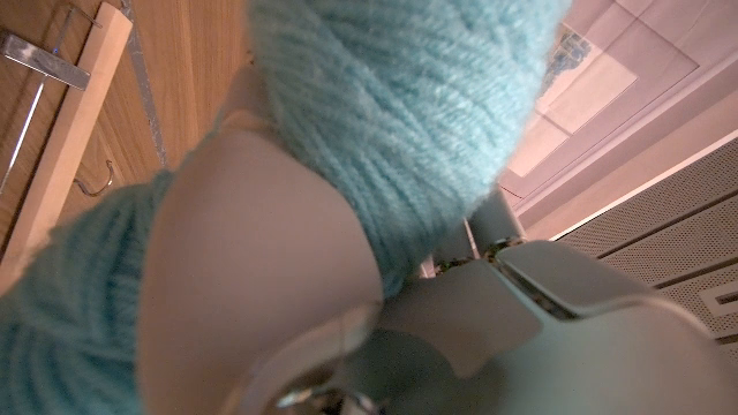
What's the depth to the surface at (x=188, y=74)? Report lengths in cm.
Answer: 41.5
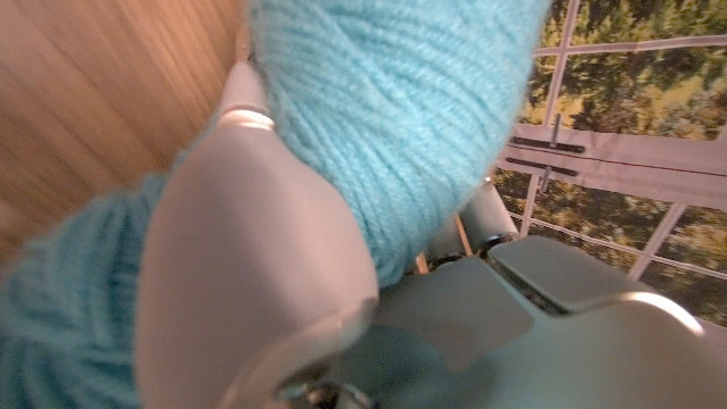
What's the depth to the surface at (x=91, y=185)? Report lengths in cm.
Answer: 10.7
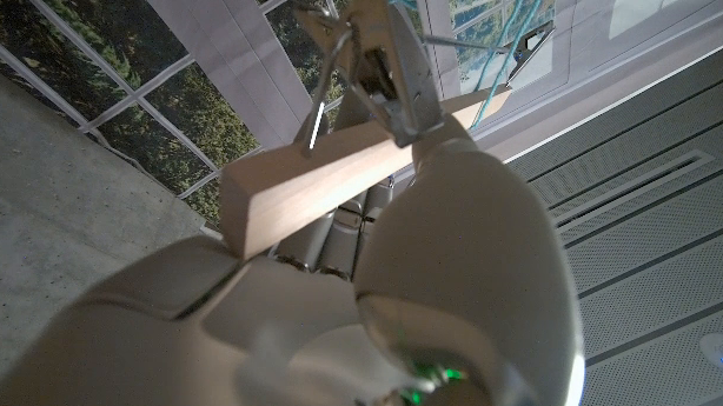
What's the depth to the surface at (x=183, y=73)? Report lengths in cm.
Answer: 51.1
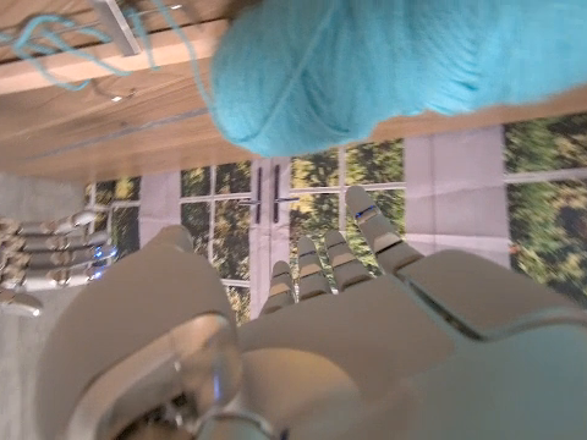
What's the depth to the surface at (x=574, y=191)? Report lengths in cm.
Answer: 46.9
